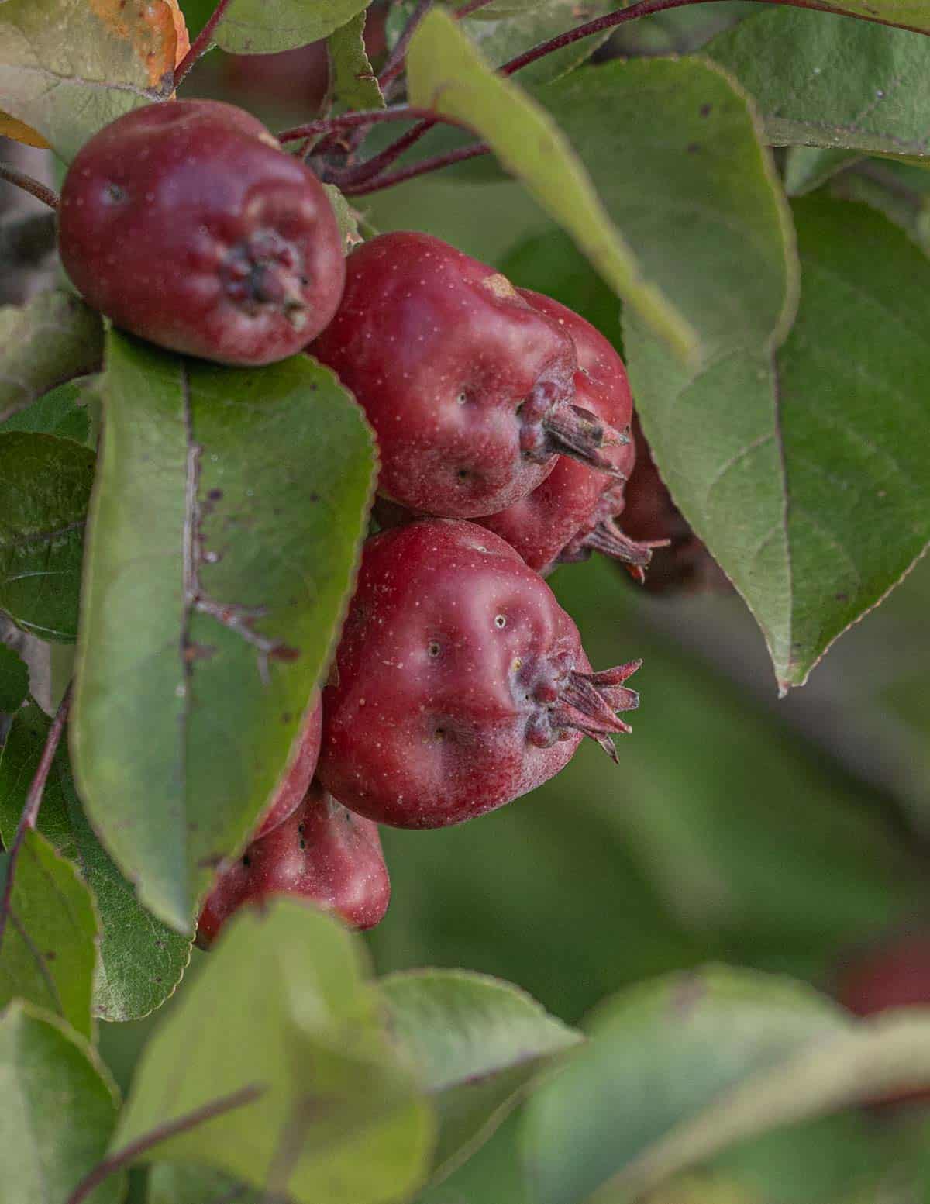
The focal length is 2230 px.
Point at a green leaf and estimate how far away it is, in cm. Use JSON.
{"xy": [206, 598], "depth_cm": 20.2}
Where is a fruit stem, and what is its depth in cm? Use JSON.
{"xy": [359, 119], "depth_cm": 22.2}
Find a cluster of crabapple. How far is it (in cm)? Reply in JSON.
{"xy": [444, 481], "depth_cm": 22.5}
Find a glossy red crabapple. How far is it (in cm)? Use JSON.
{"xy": [457, 681], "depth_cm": 22.6}
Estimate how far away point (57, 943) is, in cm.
21.9
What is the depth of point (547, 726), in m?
0.230
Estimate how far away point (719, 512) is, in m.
0.254
